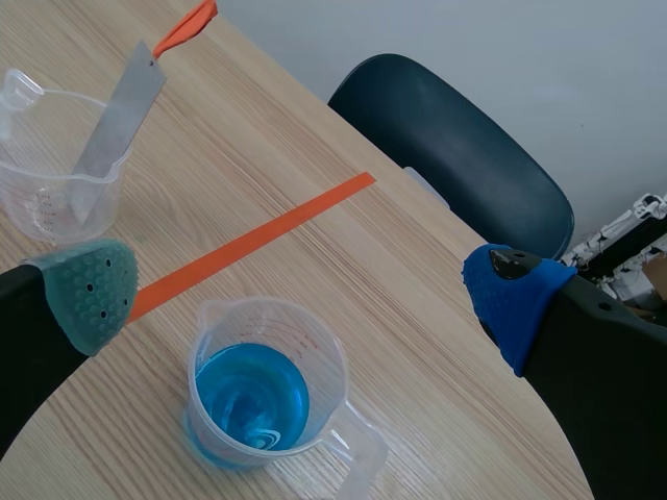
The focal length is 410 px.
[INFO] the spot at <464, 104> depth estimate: 63.6 cm
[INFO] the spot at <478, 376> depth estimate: 40.0 cm
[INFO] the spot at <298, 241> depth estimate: 41.6 cm
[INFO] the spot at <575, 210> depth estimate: 155.1 cm
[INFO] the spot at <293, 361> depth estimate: 29.1 cm
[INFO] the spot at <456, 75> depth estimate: 122.2 cm
